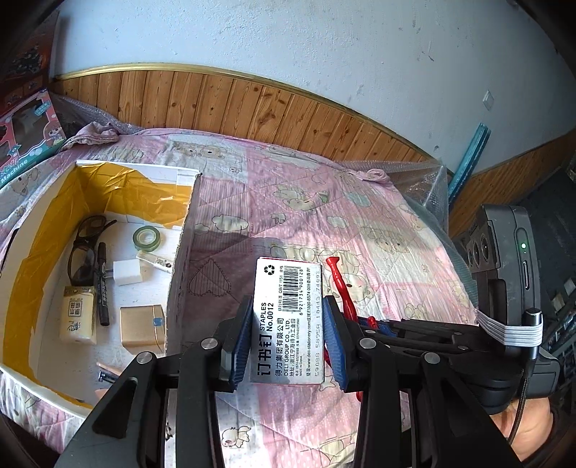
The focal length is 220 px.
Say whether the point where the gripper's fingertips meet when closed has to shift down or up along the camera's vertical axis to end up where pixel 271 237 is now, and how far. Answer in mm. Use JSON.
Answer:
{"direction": "up", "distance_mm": 48}

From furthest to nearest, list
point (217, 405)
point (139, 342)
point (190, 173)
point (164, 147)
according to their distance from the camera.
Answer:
point (164, 147) > point (190, 173) > point (217, 405) > point (139, 342)

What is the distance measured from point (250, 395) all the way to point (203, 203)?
351 millimetres

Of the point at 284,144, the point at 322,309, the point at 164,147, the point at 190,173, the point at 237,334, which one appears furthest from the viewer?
the point at 284,144

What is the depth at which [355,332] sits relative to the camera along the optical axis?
0.085 m

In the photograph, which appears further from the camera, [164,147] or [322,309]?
[164,147]

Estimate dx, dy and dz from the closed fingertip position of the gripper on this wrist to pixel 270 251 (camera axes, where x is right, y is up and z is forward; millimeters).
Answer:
(-31, 22, 262)

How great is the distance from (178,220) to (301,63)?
57.4 centimetres

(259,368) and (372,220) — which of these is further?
(372,220)

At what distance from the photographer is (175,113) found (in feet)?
1.742

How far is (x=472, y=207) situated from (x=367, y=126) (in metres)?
1.053

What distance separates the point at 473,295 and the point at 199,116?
109.6 cm

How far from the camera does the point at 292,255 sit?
1.333 feet

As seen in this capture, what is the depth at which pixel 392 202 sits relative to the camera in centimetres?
76.5

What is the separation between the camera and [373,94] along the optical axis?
0.601 m

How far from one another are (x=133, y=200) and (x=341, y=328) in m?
0.350

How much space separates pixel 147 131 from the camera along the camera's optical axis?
52.8cm

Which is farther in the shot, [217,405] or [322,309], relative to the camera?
[217,405]

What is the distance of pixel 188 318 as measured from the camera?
0.257m

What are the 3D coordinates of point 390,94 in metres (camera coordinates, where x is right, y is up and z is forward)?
(0.368, 0.540, 0.601)

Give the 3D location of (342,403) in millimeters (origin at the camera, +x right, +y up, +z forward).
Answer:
(75, -220, 240)

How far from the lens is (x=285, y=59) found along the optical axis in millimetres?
483

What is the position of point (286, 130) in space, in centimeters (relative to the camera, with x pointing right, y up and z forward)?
(-0.7, 37.7, 66.4)

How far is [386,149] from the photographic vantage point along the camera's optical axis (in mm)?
774

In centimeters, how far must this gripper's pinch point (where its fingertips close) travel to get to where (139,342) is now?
17.5

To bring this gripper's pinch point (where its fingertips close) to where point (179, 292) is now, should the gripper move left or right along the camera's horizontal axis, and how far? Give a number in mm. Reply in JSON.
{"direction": "left", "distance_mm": 109}

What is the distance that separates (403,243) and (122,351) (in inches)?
26.99
